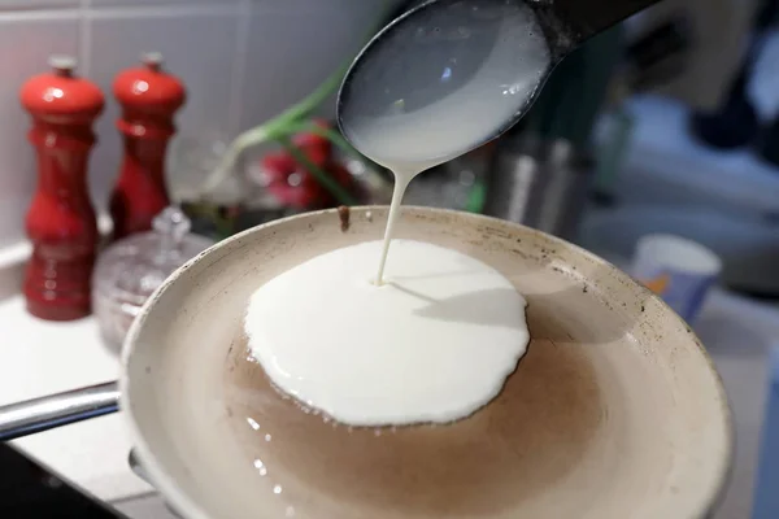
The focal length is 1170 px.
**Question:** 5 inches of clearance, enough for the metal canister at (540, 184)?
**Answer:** Yes.

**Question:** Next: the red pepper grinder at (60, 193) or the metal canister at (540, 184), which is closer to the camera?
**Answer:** The red pepper grinder.

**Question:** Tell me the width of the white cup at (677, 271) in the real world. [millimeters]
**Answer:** 73 millimeters.

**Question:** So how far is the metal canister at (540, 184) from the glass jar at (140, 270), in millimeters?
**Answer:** 399 millimeters.

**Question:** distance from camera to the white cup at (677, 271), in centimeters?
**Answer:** 99.7 centimeters.

